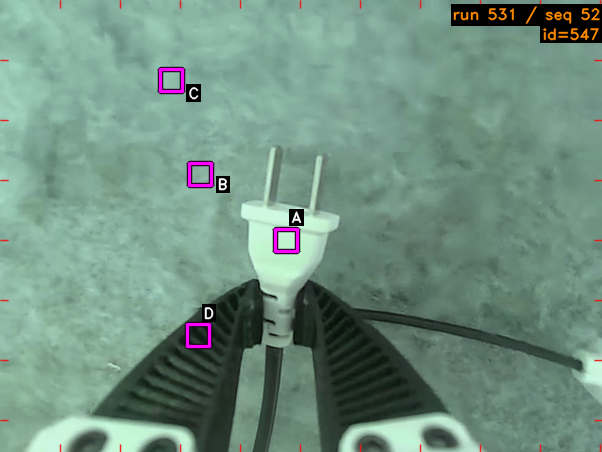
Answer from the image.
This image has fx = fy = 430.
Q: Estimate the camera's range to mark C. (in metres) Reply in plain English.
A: I'd estimate 0.136 meters.
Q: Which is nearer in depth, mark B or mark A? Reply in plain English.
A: Closer: mark A
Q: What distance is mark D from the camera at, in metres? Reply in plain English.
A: It's roughly 0.102 meters from the lens.
